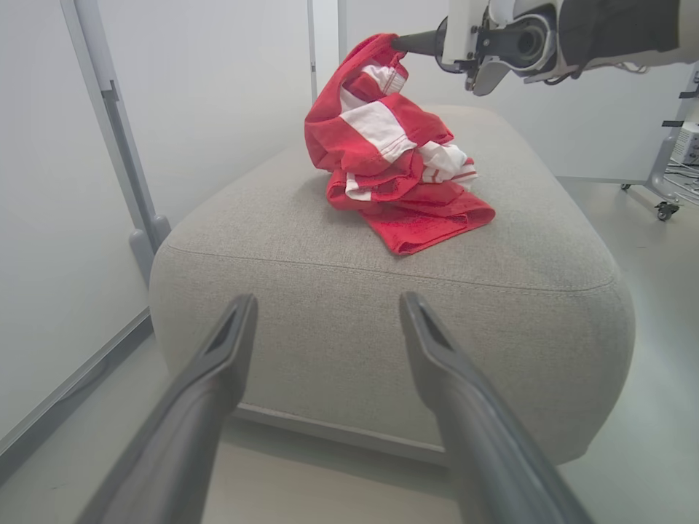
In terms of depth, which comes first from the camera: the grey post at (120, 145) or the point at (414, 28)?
grey post at (120, 145)
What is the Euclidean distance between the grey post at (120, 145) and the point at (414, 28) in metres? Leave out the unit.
1.154
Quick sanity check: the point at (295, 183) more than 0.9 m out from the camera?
no
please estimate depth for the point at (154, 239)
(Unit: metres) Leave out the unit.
0.760
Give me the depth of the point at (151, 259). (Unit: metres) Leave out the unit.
0.744
